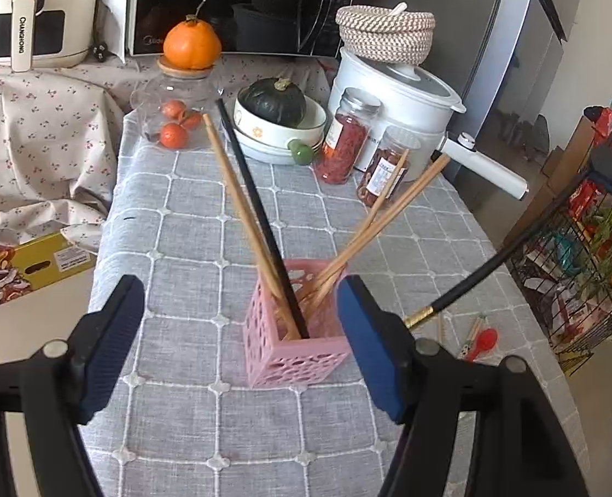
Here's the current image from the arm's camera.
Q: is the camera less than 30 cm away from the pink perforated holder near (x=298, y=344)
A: Yes.
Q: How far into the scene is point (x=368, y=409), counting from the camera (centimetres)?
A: 29.5 cm.
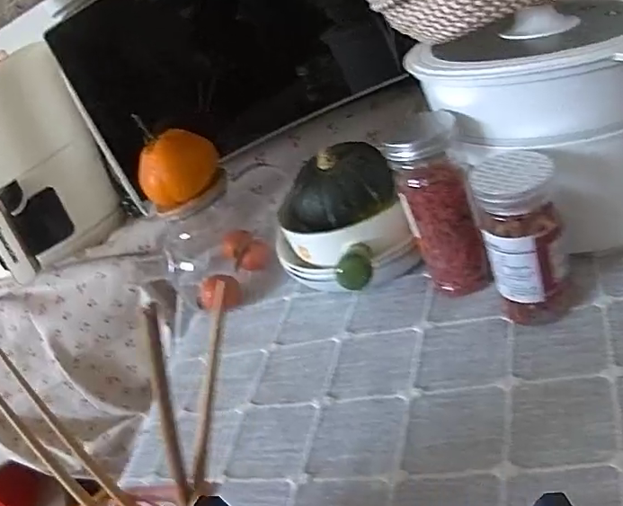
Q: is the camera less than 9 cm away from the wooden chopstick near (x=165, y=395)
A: No.
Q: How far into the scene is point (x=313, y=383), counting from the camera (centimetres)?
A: 43.6 cm.
